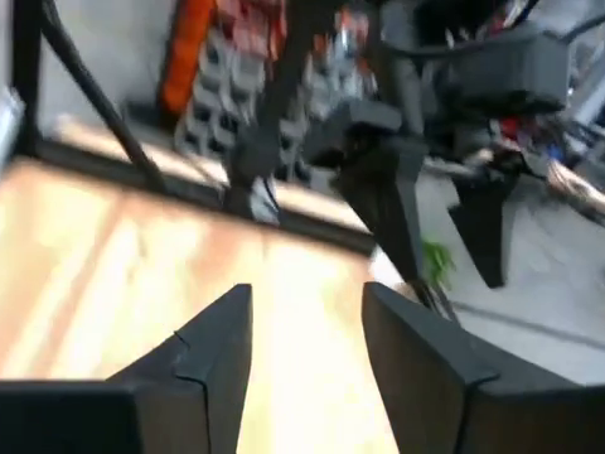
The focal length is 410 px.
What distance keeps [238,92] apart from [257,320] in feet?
6.574

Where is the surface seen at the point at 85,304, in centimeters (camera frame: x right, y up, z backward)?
(-25.9, -9.2, -45.7)

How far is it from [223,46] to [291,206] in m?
1.778

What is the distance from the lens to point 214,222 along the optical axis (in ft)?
2.266

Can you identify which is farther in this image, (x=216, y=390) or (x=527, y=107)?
(x=527, y=107)

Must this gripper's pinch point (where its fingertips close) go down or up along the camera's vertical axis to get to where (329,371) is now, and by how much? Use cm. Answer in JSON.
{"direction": "down", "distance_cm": 16.9}

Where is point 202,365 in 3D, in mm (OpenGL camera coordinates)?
(-16, -21, -62)

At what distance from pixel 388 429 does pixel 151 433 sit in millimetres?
523

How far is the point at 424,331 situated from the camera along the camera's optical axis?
0.077m

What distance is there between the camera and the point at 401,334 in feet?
0.265

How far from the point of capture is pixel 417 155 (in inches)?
8.94

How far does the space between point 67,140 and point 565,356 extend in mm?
2773

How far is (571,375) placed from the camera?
2337 mm

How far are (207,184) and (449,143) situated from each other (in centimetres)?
55.3

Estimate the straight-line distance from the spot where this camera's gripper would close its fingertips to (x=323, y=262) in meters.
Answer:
0.616

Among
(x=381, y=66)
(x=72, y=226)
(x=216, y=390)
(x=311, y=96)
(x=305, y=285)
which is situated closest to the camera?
(x=216, y=390)

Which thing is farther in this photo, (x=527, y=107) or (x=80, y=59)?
(x=80, y=59)

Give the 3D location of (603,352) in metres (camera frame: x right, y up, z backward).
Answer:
(1.861, -0.782, -2.674)

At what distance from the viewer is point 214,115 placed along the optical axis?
2403 millimetres

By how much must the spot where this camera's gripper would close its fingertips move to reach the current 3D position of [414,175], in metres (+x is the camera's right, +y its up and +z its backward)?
(0.061, 0.048, -0.123)

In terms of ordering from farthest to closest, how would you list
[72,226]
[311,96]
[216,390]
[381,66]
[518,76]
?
[311,96]
[72,226]
[381,66]
[518,76]
[216,390]

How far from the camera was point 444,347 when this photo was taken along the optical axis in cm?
7.0

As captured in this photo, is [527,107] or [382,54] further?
[382,54]

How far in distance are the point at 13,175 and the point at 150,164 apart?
8.14 inches

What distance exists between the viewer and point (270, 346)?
0.526 m

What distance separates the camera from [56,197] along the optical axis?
0.580 m

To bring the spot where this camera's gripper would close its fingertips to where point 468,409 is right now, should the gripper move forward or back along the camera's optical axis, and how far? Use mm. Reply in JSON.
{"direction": "back", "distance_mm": 49}
